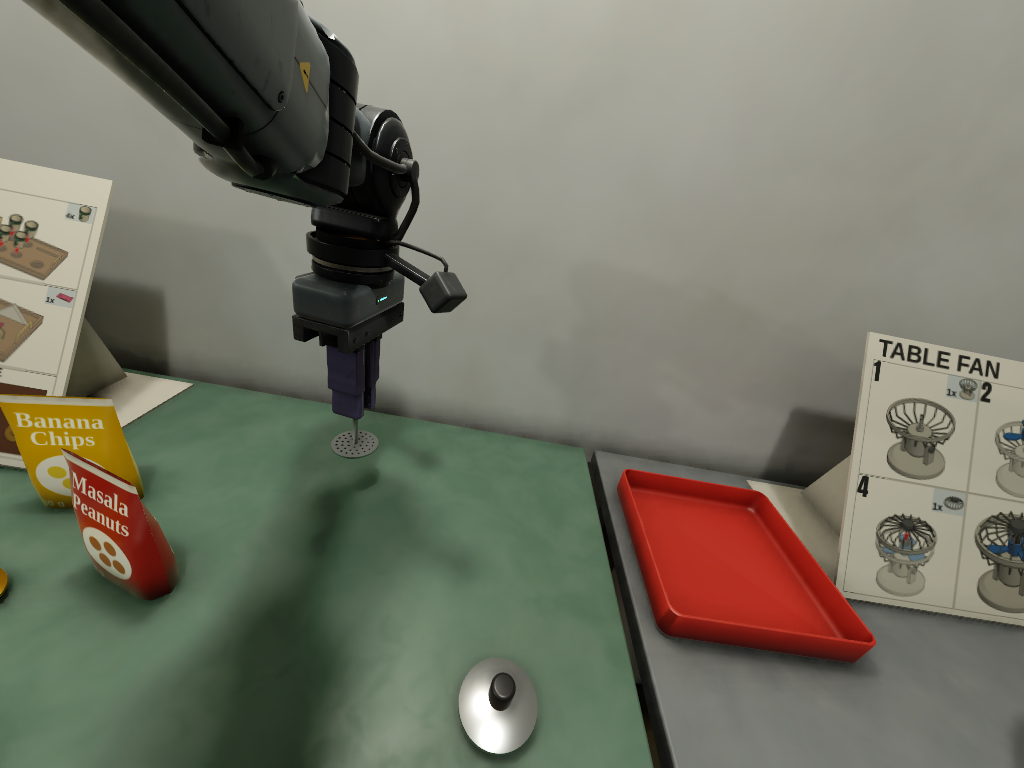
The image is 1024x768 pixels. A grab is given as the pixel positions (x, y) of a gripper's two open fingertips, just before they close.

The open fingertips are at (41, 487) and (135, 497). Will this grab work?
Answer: No

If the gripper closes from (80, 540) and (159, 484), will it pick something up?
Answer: Yes

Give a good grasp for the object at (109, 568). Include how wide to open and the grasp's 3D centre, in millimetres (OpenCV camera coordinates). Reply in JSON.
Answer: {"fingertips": [[73, 522], [137, 483]], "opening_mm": 41, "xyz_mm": [-292, 85, 279]}

